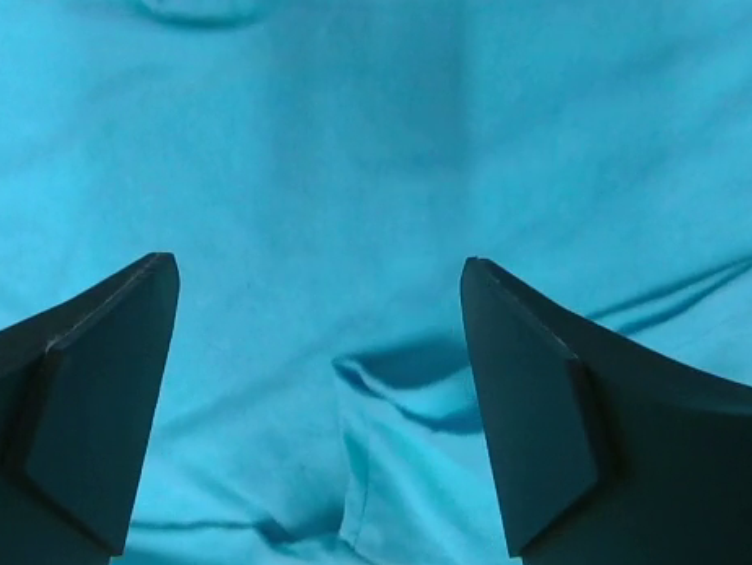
The way the turquoise cloth at <531, 39> must go, vertically in the frame, to land at the fabric at <424, 520> is down.
To avoid the fabric at <424, 520>, the gripper should sidestep left.
Relative to the turquoise cloth at <531, 39>, the gripper is on the left.
